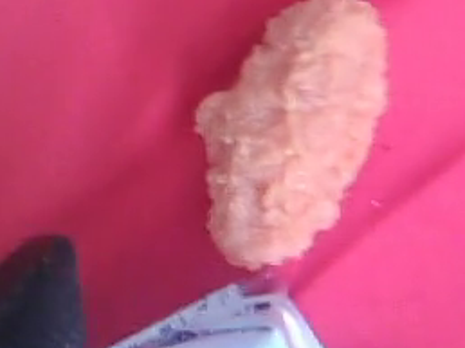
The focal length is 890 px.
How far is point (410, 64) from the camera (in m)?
0.237
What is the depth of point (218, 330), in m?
0.204
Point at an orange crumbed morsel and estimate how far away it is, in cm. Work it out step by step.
Position in the image: (296, 130)
Endpoints: (214, 92), (363, 164)
Apparent span = √((363 - 214)² + (164 - 92)²) = 165 px
True span ≈ 4.2 cm
Depth = focal length · true span / apparent span = 890 · 4.2 / 165 = 22.7 cm
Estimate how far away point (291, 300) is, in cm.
22.8
